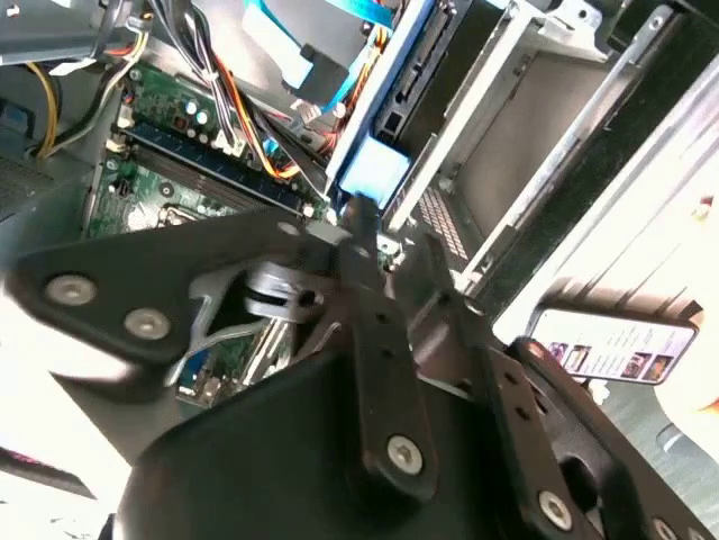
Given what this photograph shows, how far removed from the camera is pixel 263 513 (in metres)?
0.055

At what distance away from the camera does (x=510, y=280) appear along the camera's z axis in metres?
0.204

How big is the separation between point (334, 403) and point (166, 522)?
3.1 cm

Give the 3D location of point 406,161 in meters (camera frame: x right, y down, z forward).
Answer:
(0.021, -0.046, 0.195)

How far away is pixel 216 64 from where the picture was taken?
10.06 inches

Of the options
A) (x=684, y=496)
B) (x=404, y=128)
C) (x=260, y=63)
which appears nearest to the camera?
(x=404, y=128)

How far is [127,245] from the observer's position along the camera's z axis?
0.081 meters

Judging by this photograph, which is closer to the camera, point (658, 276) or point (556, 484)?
point (556, 484)

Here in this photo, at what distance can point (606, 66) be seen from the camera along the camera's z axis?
0.671 ft

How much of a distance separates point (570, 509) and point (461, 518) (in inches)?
0.68

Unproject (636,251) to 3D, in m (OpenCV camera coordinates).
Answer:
(0.246, -0.014, 0.390)

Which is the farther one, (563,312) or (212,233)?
(563,312)

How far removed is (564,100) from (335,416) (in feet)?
0.744

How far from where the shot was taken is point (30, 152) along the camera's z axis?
0.322 metres

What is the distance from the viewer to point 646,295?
1.353 ft

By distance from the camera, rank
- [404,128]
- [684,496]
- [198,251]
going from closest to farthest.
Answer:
[198,251]
[404,128]
[684,496]

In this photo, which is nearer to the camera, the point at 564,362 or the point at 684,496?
the point at 564,362

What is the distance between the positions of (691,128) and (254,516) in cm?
41.7

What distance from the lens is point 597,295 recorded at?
0.413 metres

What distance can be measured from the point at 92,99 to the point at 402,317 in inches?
13.02

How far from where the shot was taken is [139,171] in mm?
343

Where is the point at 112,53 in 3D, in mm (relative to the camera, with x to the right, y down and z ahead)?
(-155, -135, 279)

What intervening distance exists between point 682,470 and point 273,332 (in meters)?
2.199
